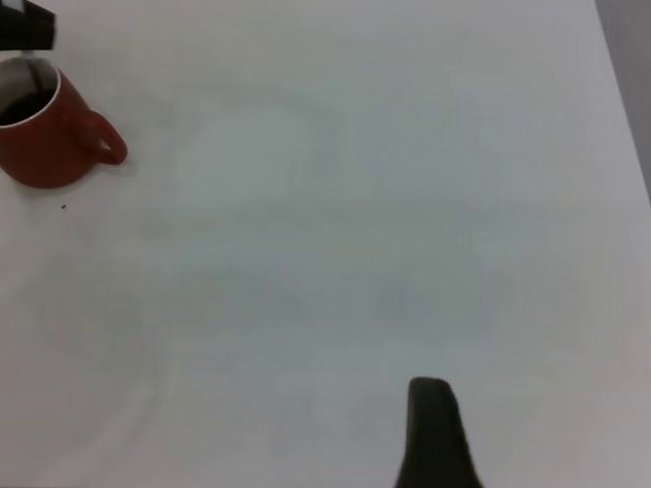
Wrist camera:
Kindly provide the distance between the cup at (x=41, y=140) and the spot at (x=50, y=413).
About 0.22 m.
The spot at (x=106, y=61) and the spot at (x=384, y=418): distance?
About 0.46 m.
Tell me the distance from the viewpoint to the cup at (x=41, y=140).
About 0.52 m.
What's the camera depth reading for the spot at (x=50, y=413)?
About 0.47 m.
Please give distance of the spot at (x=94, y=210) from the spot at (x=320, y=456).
About 0.30 m.
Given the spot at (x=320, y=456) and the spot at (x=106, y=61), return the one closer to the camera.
The spot at (x=320, y=456).
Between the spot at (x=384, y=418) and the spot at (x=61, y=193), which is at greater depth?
The spot at (x=61, y=193).
